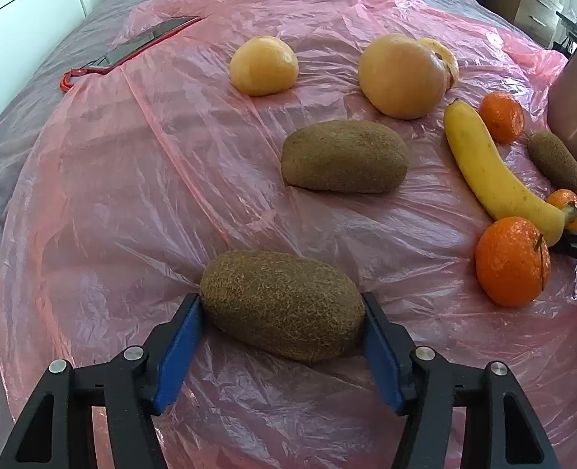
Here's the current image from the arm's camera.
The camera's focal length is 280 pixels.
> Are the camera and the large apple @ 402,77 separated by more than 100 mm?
Yes.
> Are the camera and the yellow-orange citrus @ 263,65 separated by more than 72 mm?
Yes.
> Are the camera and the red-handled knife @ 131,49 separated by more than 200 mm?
Yes.
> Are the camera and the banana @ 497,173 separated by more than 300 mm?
No.
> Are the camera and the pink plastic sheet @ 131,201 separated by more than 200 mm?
No.
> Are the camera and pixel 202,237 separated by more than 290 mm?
No.
